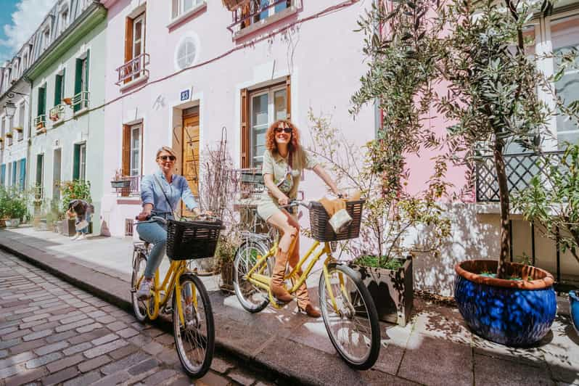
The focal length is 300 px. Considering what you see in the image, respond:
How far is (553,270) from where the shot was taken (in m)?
3.70

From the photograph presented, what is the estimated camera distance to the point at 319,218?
237 centimetres

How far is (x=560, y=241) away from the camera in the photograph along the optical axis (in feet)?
8.73

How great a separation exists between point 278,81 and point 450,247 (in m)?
4.05

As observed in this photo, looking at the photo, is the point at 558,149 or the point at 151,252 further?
the point at 558,149

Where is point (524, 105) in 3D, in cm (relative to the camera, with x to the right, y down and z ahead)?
(165, -61, 208)

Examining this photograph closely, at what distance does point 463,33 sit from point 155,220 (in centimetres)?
301

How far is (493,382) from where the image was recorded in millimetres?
2033

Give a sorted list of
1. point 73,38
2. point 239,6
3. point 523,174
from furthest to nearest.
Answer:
point 73,38
point 239,6
point 523,174

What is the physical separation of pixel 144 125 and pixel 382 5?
23.9 feet

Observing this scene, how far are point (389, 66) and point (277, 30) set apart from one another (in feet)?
12.3

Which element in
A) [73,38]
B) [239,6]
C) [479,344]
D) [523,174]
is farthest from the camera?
[73,38]

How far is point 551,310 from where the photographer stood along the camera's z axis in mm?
2404

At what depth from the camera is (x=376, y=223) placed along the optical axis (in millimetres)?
3350

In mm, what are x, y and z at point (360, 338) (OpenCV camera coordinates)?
(547, 1114, 2270)

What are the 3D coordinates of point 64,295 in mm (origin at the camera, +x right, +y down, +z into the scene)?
(-3180, 1454, 4195)

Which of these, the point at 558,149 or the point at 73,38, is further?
the point at 73,38

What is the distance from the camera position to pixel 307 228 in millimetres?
4434

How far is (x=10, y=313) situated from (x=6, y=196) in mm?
13222

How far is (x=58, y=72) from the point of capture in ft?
38.8

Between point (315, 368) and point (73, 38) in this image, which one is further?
point (73, 38)

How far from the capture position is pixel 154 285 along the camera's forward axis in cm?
300

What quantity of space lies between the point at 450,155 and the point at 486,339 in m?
1.65
